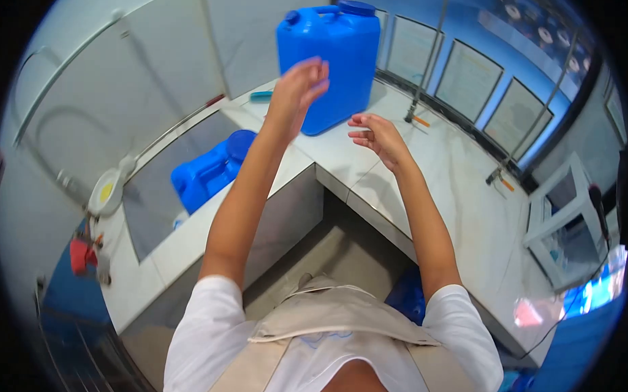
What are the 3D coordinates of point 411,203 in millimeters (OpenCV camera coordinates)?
(170, 12, 336)

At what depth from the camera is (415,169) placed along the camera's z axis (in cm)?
32.5

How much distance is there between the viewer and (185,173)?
1.734ft

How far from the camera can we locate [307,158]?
0.652 metres

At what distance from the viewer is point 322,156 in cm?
65.4

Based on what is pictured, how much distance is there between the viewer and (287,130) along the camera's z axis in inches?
10.83

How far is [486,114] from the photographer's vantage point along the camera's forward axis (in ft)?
1.960

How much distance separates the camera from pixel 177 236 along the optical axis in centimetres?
53.5

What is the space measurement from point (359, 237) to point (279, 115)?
4.137 feet

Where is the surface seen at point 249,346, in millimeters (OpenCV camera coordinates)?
(-70, 159, 172)

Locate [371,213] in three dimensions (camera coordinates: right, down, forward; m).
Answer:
(0.166, 0.051, 0.590)

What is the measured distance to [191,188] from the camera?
535 millimetres

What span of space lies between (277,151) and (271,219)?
17.72 inches

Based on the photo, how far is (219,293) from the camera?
0.218 meters
